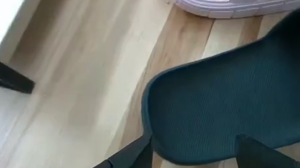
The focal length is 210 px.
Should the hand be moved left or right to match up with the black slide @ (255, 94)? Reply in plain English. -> I'd say right.
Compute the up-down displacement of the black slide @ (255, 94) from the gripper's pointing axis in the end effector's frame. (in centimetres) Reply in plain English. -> Offset is 0.9 centimeters up.
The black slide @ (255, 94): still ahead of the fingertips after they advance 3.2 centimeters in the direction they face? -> Yes
